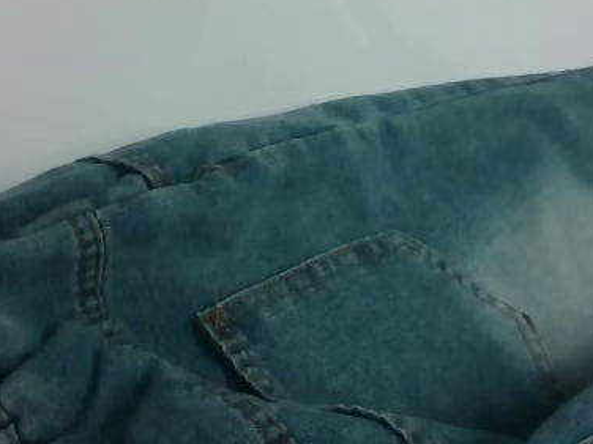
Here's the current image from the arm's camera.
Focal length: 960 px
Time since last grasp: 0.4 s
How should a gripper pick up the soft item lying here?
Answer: Pinch a fold of fabric and lift.
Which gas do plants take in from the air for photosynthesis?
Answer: Plants take in carbon dioxide for photosynthesis.
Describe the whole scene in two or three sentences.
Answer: A blue denim garment, which looks like a pair of jeans, lies on a plain, pale surface. A stitched pocket faces the camera, and the fabric has a faded patch towards the right. The cloth is bunched and wrinkled at the lower left.
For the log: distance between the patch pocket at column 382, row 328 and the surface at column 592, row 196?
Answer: 17.0 cm
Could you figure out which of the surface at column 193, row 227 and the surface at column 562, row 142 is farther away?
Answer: The surface at column 562, row 142
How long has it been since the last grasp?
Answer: It has been 0.4 s since the last grasp.
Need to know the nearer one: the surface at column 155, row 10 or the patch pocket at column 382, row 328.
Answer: The patch pocket at column 382, row 328
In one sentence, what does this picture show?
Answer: It shows a close view of a blue denim garment with a stitched pocket, lying on a pale surface.
